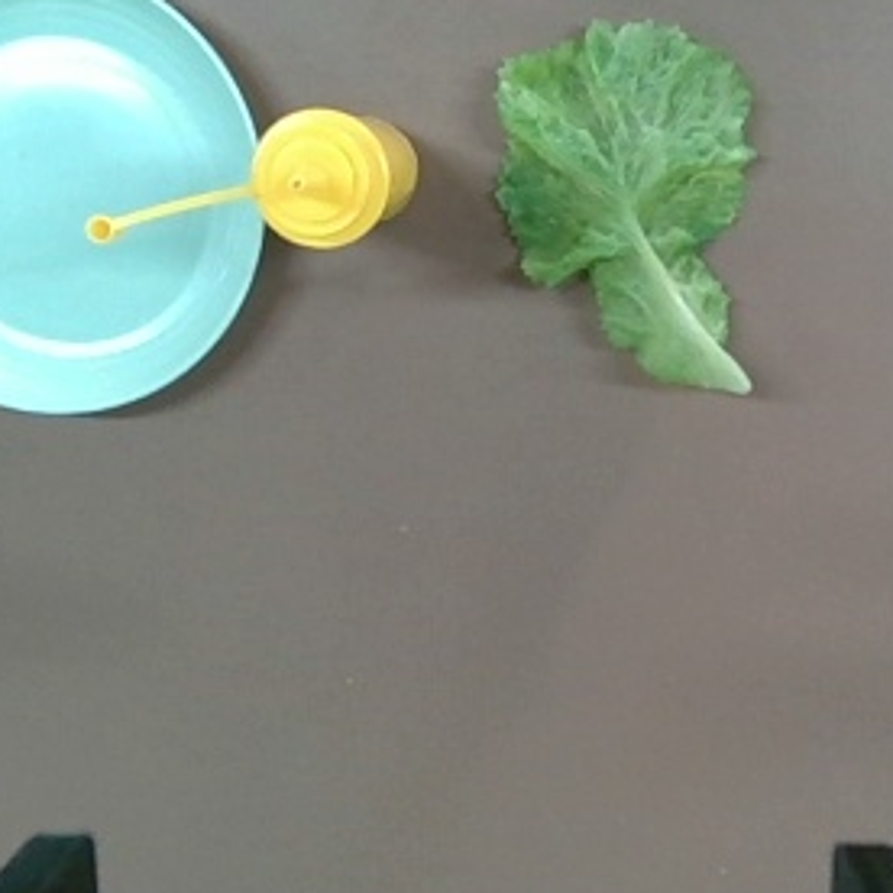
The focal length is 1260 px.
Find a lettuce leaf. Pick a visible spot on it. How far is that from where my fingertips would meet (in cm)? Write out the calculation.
Where the fingertips would meet: pixel (475, 872), depth: about 16.4 cm
Lettuce leaf: pixel (626, 118), depth: about 54.6 cm
Ahead = object depth - fingertip depth = 54.6 - 16.4 = 38.2 cm
Right of the fingertips: about 4.0 cm
Down from the fingertips: about -19.0 cm
Distance = sqrt(ahead^2 + right^2 + down^2) = sqrt(38.2^2 + 4.0^2 + (-19.0)^2) = 42.9 cm
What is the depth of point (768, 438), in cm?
58.6
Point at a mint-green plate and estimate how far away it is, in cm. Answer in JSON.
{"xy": [27, 95], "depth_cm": 55.8}
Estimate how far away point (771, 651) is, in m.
0.606
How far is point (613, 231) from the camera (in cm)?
54.8
